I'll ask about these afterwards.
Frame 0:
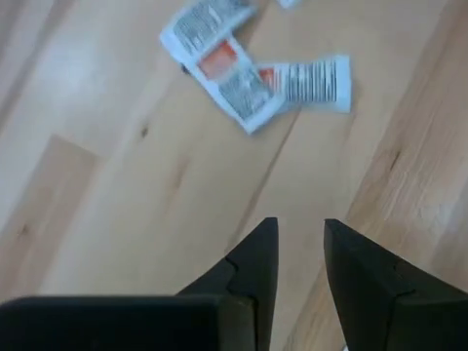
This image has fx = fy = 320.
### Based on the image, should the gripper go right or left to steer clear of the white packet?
Left.

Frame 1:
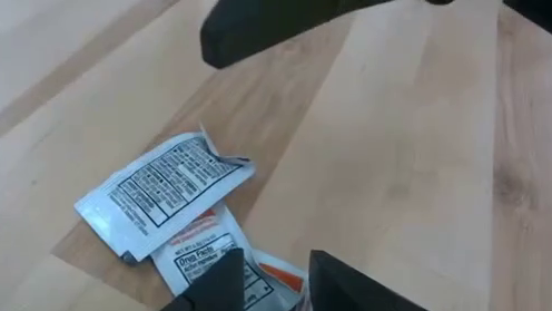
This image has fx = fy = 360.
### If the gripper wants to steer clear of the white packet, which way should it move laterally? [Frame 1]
Right.

